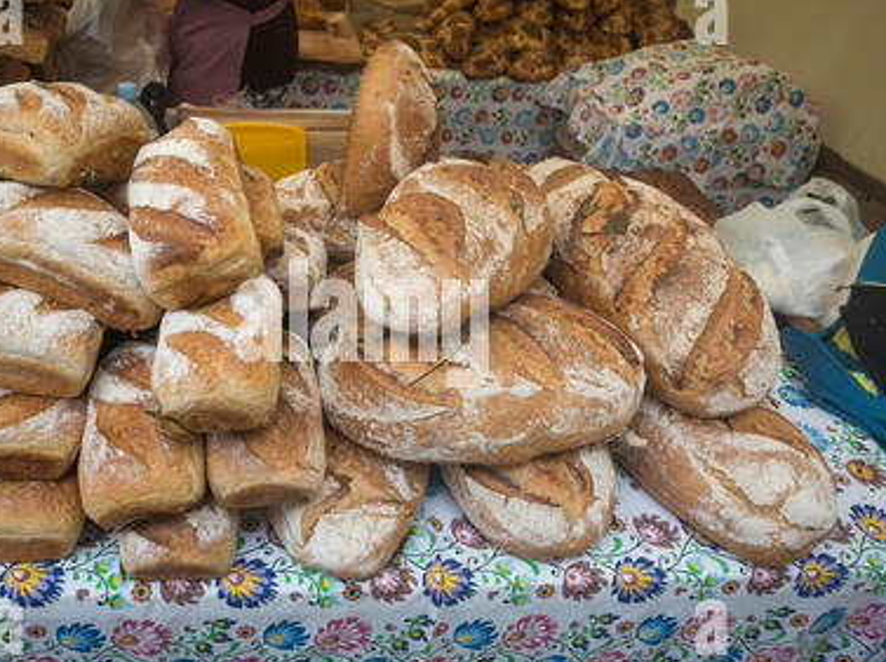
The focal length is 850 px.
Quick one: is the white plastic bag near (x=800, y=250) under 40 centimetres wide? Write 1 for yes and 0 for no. 1
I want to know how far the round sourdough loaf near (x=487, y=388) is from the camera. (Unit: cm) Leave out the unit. 83.5
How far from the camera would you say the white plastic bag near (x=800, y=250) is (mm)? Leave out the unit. 1295
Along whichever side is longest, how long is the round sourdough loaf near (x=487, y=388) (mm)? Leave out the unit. 321
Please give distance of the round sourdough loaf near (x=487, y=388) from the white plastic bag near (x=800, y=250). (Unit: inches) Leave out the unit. 29.1
